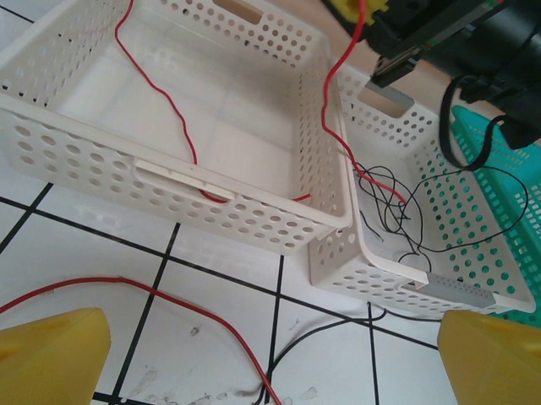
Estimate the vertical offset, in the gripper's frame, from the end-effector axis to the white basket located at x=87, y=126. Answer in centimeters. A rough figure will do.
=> up: 3 cm
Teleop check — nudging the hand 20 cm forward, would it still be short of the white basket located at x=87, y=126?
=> no
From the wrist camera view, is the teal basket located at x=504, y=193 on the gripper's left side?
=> no
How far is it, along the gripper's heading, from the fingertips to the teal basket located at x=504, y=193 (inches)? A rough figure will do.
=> 11 in
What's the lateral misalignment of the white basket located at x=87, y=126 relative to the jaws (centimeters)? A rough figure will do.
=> left: 11 cm
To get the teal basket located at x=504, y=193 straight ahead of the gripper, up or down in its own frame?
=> down
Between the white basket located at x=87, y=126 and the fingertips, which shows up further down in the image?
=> the fingertips
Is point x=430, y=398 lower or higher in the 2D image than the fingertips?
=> lower
